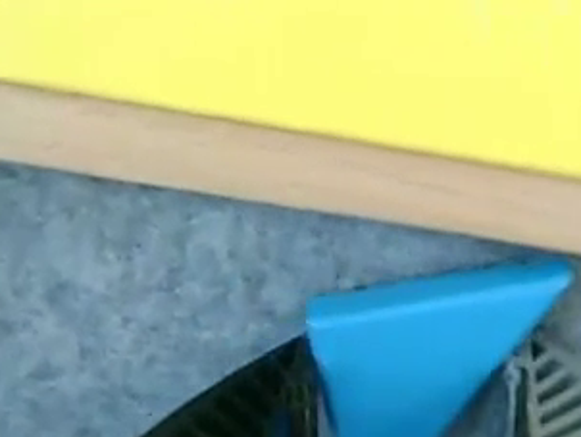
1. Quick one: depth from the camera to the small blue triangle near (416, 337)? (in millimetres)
106 millimetres
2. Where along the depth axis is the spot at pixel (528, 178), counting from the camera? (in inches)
3.7 inches
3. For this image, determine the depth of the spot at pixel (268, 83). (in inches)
3.6 inches
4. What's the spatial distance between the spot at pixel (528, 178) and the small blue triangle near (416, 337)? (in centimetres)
2.5 centimetres
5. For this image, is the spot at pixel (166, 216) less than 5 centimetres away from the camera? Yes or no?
no
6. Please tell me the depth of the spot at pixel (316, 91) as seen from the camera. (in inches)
3.6 inches
